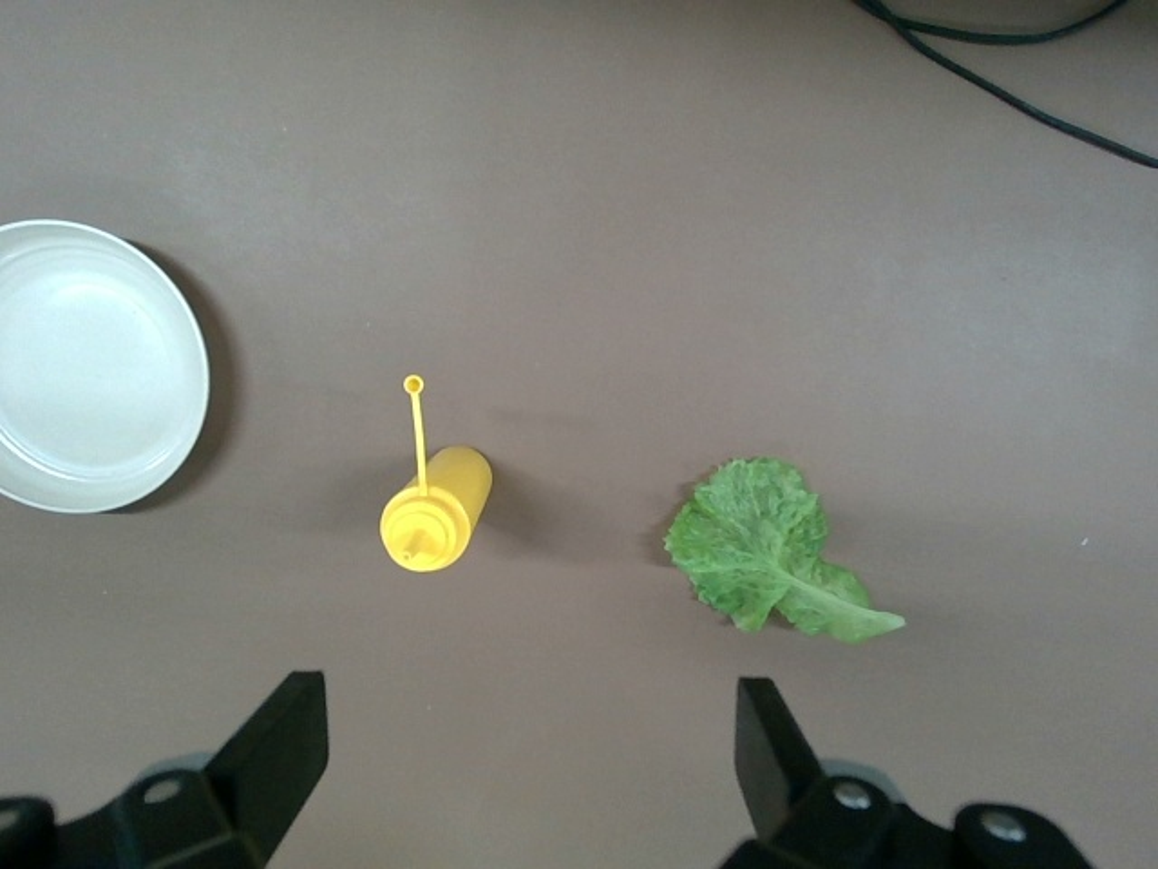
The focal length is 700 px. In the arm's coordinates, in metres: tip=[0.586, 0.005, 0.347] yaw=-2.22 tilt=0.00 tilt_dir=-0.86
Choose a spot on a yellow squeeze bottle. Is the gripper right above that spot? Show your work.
Yellow squeeze bottle: pixel (431, 516)
Spot straight below the gripper: (563, 465)
Gap right in the picture ≈ -0.065 m
Gap up in the picture ≈ -0.002 m
Picture right, in the arm's axes = (cos(yaw), sin(yaw)) = (cos(-2.22), sin(-2.22)) = (-0.605, -0.797)
Picture up, in the arm's axes = (-sin(yaw), cos(yaw)) = (0.797, -0.605)
Move = gap right × picture right + gap up × picture up = -0.065 × (-0.605, -0.797) + (-0.002) × (0.797, -0.605) = (0.038, 0.053) m
Target = tip + move = (0.586, 0.005) + (0.038, 0.053) = (0.624, 0.058) m
Length of the move = √(0.038² + 0.053²) = 0.065 m
Lined up (within 0.02 m)? 0.065 ≥ 0.02, so no
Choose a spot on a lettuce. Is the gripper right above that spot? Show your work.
Lettuce: pixel (746, 538)
Spot straight below the gripper: (563, 465)
Gap right in the picture ≈ 0.128 m
Gap up in the picture ≈ -0.052 m
Picture right, in the arm's axes = (cos(yaw), sin(yaw)) = (cos(-2.22), sin(-2.22)) = (-0.605, -0.797)
Picture up, in the arm's axes = (-sin(yaw), cos(yaw)) = (0.797, -0.605)
Move = gap right × picture right + gap up × picture up = 0.128 × (-0.605, -0.797) + (-0.052) × (0.797, -0.605) = (-0.119, -0.071) m
Target = tip + move = (0.586, 0.005) + (-0.119, -0.071) = (0.467, -0.066) m
Length of the move = √((-0.119)² + (-0.071)²) = 0.139 m
Lined up (within 0.02 m)? 0.139 ≥ 0.02, so no
